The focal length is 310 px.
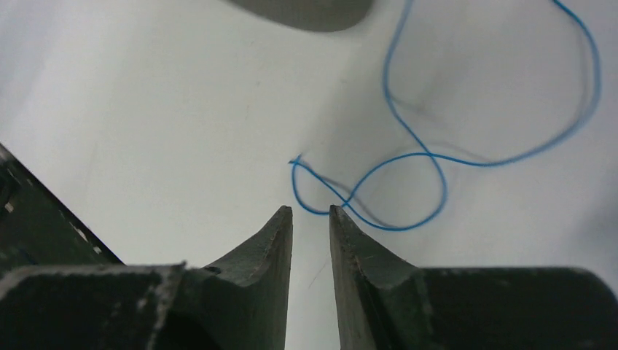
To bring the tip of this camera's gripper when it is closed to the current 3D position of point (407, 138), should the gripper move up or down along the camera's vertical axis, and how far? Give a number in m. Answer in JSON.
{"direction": "up", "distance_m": 0.044}

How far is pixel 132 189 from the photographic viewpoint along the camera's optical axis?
0.972 ft

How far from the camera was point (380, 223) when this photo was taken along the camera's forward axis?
228 mm

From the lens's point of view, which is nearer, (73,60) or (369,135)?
(369,135)

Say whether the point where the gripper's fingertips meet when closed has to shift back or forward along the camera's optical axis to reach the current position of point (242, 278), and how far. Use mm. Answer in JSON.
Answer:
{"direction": "back", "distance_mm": 80}

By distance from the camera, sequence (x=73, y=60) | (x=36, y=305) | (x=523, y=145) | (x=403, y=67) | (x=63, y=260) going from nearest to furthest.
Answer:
(x=36, y=305) < (x=523, y=145) < (x=403, y=67) < (x=63, y=260) < (x=73, y=60)

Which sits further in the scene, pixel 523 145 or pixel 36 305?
pixel 523 145

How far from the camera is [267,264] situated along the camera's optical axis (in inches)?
3.15

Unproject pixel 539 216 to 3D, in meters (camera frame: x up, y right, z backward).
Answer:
(-0.026, 0.146, -0.199)

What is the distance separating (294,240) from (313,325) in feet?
0.213

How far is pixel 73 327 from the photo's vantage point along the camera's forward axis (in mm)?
31

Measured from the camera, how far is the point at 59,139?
13.08 inches

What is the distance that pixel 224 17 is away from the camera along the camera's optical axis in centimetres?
28.5

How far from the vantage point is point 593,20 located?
201 mm

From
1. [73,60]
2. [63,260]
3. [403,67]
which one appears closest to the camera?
[403,67]

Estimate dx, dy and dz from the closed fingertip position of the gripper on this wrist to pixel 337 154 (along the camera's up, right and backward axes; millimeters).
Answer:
(34, 21, -92)

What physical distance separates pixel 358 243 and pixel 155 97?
27.8cm

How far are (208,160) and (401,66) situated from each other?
177 mm

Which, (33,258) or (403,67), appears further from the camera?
(33,258)

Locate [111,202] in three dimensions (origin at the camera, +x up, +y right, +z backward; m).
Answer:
(-0.025, -0.195, -0.303)

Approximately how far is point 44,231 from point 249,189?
0.780 feet

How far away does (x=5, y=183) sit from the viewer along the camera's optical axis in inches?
13.38

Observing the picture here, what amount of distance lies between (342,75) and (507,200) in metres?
0.147

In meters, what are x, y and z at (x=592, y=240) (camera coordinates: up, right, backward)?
(-0.039, 0.172, -0.190)

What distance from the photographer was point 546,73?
0.675 feet

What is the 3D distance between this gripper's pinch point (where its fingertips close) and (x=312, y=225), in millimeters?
95

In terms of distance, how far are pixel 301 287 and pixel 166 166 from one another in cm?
16.4
